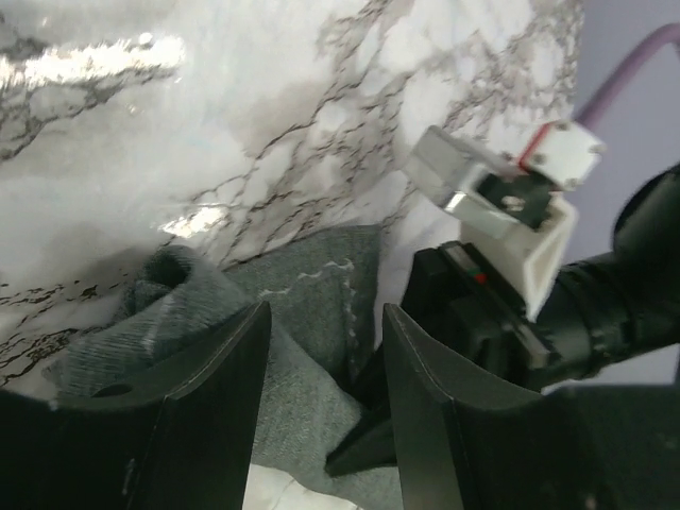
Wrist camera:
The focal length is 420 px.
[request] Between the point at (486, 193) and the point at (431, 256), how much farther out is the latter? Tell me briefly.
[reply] The point at (431, 256) is farther by 5.6 cm.
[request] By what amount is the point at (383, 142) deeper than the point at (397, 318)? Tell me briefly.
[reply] About 11.2 cm further away.
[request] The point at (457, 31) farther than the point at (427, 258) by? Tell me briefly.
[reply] 7.7 cm more distance.
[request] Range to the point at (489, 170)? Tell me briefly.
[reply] Maybe 14.1 cm.
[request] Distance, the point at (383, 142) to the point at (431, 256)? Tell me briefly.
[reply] Roughly 7.9 cm in a straight line.
